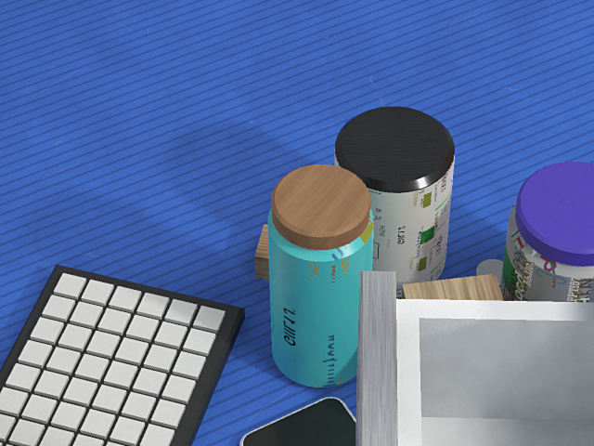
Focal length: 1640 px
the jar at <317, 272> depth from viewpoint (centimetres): 93.0
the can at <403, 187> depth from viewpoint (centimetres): 98.5
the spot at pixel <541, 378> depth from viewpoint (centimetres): 57.0
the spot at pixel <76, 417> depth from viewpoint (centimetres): 98.5
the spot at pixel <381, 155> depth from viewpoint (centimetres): 100.0
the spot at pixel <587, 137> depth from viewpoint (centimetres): 116.4
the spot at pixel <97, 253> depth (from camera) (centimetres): 109.5
